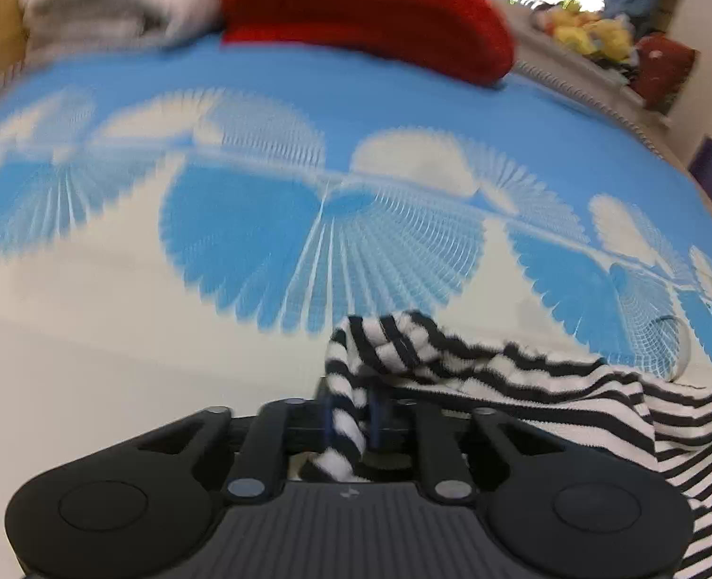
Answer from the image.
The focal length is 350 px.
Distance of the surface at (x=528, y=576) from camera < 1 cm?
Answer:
No
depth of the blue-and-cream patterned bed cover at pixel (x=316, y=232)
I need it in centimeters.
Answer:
Roughly 24.3 cm from the viewpoint.
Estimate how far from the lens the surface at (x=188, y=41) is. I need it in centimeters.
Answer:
It's 49.7 cm away.
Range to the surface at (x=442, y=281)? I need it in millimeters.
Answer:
Approximately 235 mm.
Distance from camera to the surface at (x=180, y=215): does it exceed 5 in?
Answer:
Yes
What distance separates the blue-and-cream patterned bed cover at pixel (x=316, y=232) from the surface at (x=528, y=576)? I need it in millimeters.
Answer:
Looks like 231 mm.
